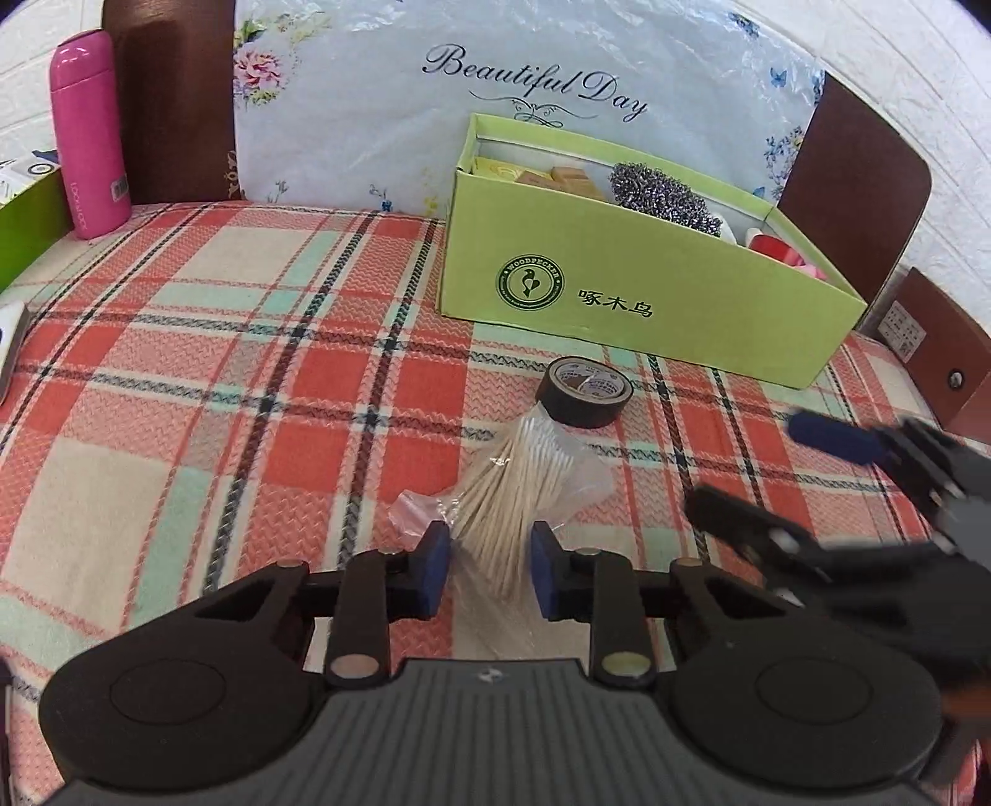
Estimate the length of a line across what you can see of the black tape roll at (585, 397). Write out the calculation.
Physical span ≈ 4.2 cm
Edges: (543, 376), (621, 411)
Span in the image = √((621 − 543)² + (411 − 376)²) = 85 px
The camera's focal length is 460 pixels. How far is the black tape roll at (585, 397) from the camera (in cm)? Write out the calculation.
Depth = focal length × physical span ÷ span in the image = 460 × 4.2 ÷ 85 = 22.7 cm
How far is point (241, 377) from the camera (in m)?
0.203
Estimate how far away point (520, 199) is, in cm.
20.2
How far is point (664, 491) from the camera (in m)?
0.209
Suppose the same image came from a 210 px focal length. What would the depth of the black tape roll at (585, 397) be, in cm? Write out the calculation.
Depth = focal length × physical span ÷ span in the image = 210 × 4.2 ÷ 85 = 10.4 cm
